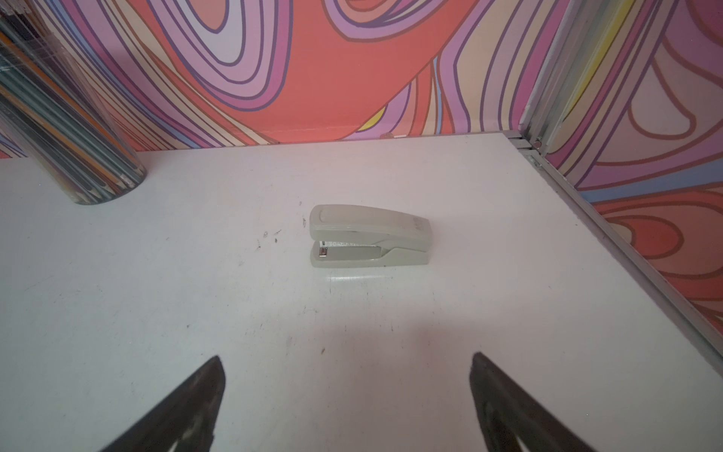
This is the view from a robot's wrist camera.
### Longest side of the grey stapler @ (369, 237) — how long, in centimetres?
10.8 centimetres

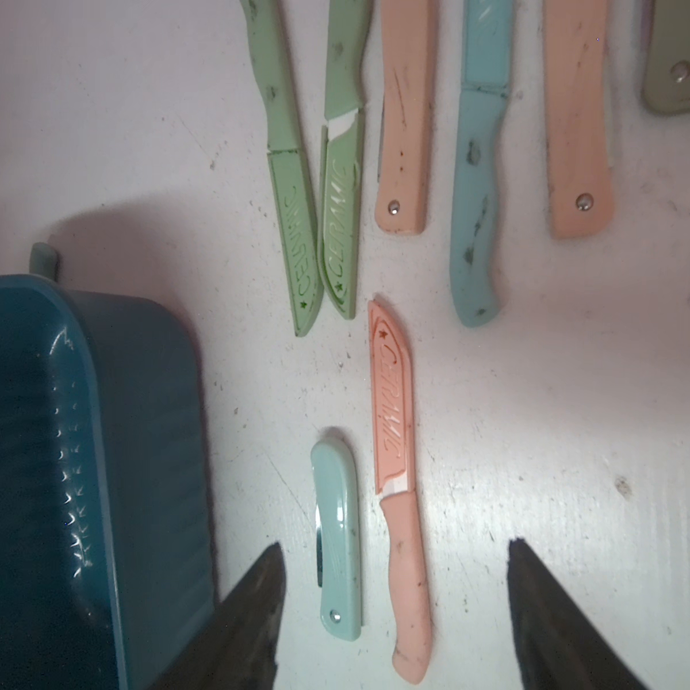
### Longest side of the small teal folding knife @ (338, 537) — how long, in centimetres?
10.4 centimetres

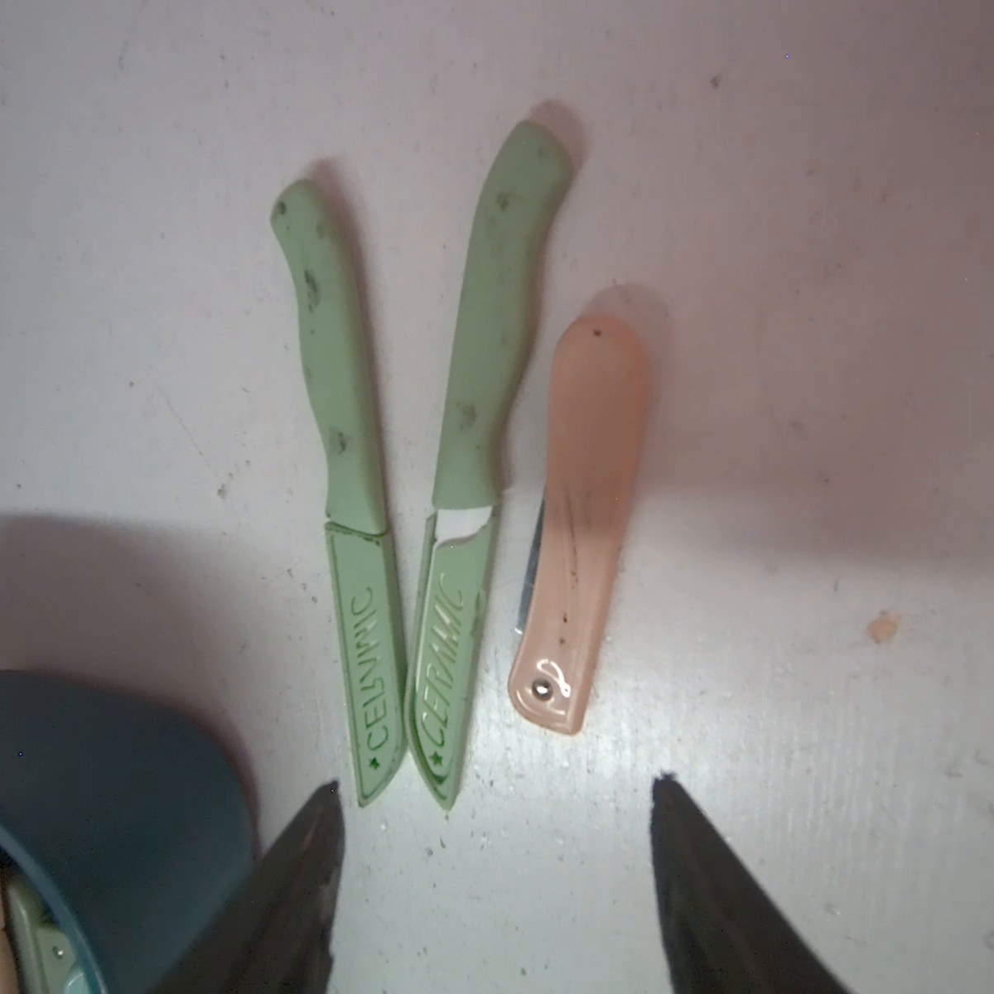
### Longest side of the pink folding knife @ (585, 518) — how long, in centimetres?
10.3 centimetres

